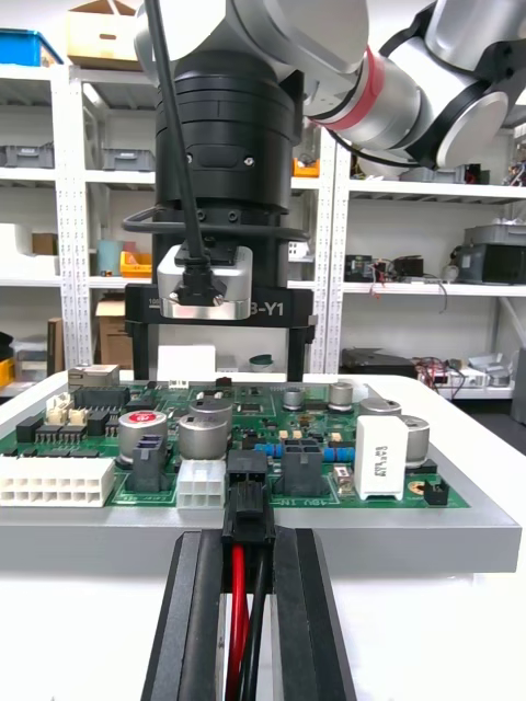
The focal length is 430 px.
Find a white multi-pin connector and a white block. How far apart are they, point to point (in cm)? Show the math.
White multi-pin connector: pixel (56, 480), depth ~ 13.8 cm
White block: pixel (381, 456), depth ~ 15.3 cm
Offset across the image ~ 10.9 cm
Depth offset = 15.3 - 13.8 = 1.5 cm
Straight-line distance = sqrt(offset across the image**2 + depth offset**2) = sqrt(10.9**2 + 1.5**2) = 11.0 cm
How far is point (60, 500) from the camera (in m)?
0.14
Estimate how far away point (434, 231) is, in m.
2.88
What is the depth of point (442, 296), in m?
2.87
